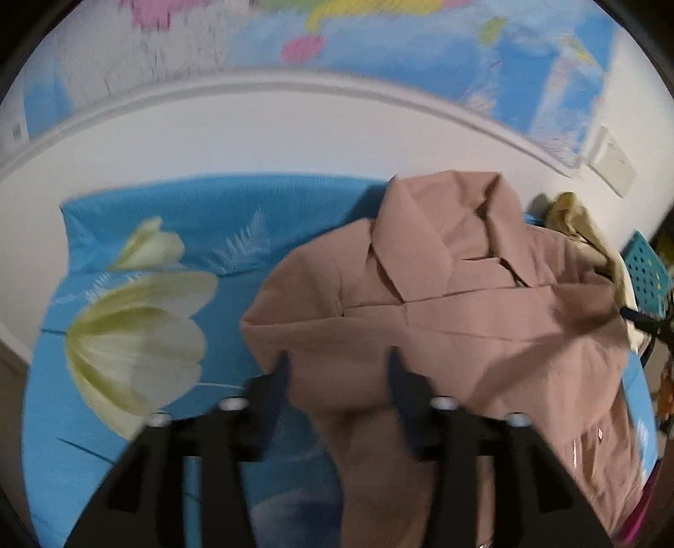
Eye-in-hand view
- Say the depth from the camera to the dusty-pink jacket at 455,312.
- 20 centimeters.
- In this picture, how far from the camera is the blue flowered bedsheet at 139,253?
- 25 centimeters.
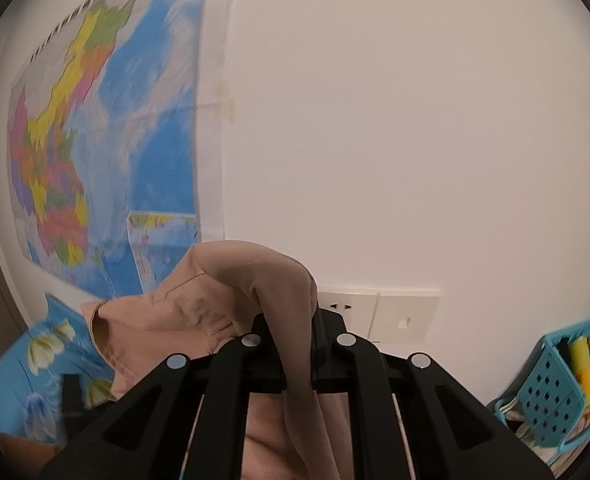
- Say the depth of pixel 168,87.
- 23 centimeters.
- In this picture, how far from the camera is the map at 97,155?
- 27 centimeters.
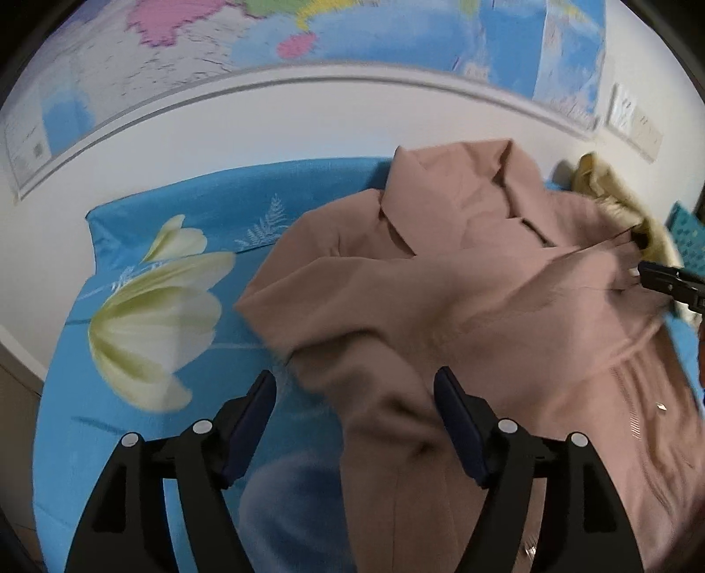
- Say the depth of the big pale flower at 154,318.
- 18 centimeters.
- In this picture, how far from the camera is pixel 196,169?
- 25 centimeters.
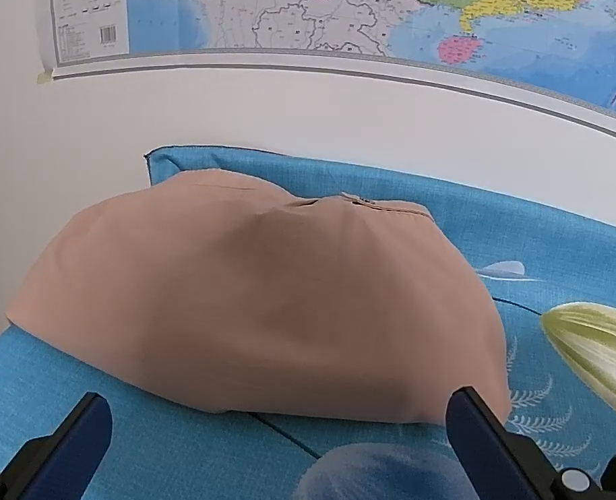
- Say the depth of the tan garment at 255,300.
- 24 centimeters.
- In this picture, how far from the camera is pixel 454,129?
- 38 centimeters.
